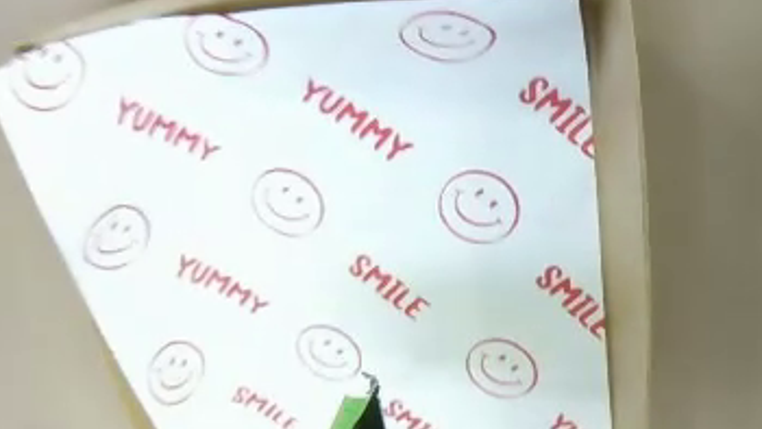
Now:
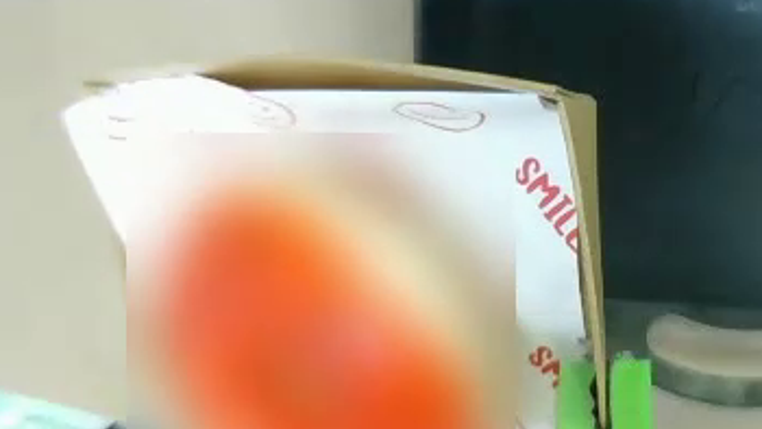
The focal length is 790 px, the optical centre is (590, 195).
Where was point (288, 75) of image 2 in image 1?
moved
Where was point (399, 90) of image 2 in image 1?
moved
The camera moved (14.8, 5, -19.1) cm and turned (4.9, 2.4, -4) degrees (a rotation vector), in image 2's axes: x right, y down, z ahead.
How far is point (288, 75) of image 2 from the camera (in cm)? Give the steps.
Same point in image 1: it moved, so can't triangulate
Depth ≈ 15.6 cm
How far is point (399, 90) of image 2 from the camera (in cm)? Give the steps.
Same point in image 1: it moved, so can't triangulate
Depth ≈ 14.5 cm
